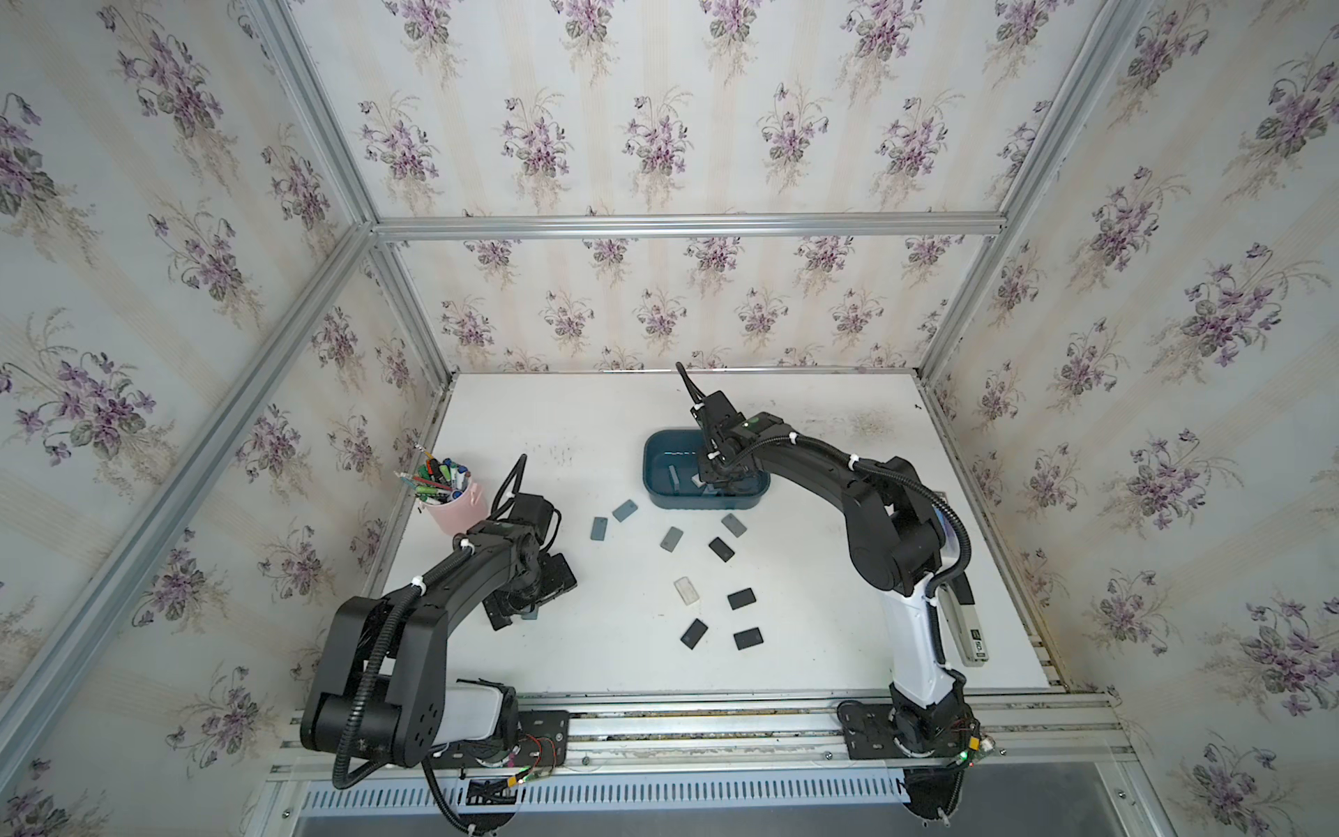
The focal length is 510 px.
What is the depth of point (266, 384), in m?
0.676
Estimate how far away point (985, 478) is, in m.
1.068
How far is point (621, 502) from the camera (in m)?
0.993
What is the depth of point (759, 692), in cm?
79.9
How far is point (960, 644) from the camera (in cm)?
82.3
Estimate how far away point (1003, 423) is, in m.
1.032
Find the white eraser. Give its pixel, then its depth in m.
(688, 595), 0.872 m
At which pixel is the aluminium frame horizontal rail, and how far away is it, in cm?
(613, 226), 97.1 cm
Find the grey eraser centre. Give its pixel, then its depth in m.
(673, 535), 0.949 m
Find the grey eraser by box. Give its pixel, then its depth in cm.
(737, 529), 96.2 cm
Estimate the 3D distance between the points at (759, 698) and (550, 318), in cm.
85.6
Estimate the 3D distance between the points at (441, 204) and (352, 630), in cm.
78.2
